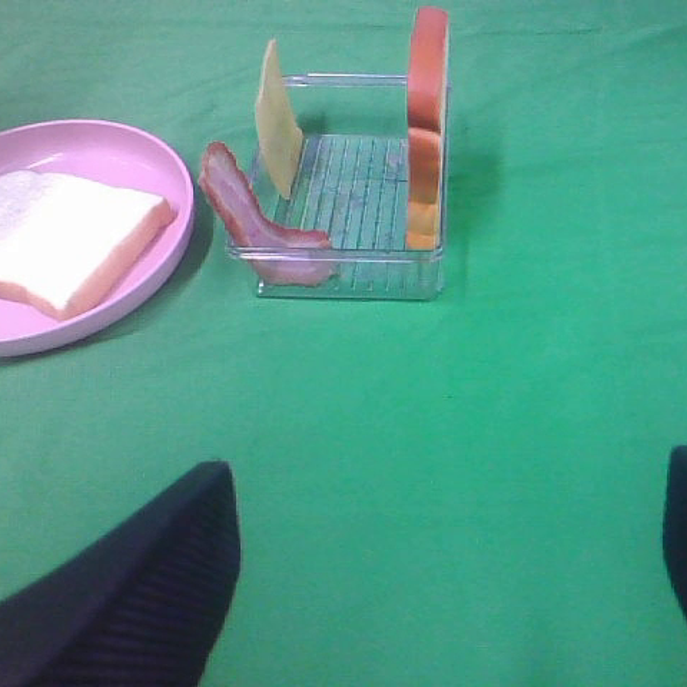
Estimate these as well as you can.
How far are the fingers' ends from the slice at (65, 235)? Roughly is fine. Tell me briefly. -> Around 44 centimetres to the slice at (65, 235).
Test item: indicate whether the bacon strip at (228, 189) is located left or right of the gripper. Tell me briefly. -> Left, that's it.
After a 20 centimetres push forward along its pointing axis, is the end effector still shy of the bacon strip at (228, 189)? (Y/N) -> Y
